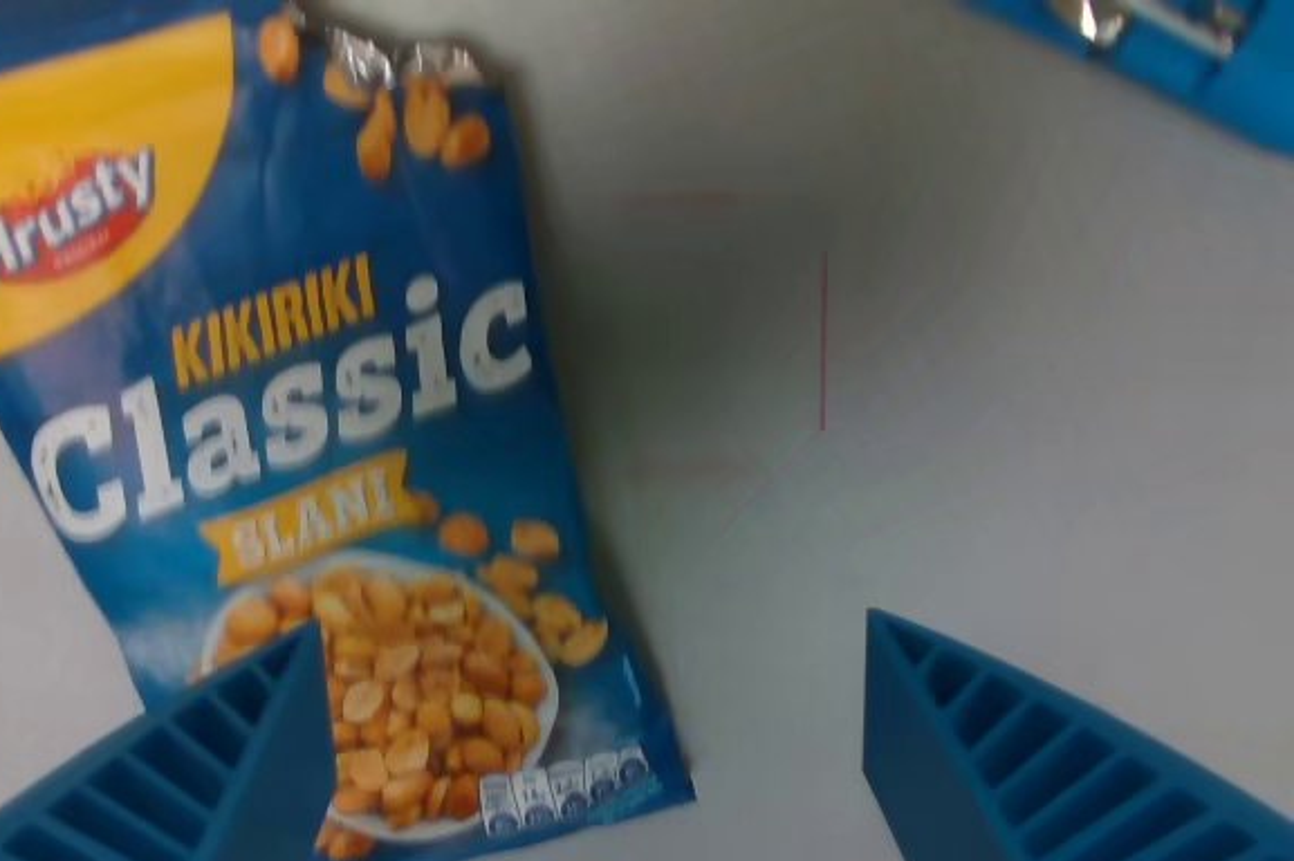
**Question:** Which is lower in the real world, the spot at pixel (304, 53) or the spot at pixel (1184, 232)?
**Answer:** The spot at pixel (1184, 232) is lower.

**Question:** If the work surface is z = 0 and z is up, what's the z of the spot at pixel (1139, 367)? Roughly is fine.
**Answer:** It's 0 cm up.

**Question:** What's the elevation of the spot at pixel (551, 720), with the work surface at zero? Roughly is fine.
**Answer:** Its height is 3 cm.

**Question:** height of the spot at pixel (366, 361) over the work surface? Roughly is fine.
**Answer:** It's 4 cm up.

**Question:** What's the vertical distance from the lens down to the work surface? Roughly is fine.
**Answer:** It's 33 cm up.

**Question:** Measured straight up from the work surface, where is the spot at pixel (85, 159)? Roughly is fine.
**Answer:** Its height is 3 cm.

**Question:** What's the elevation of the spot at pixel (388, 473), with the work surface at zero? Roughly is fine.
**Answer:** Its height is 4 cm.

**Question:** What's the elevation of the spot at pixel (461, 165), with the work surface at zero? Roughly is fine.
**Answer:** It's 3 cm up.

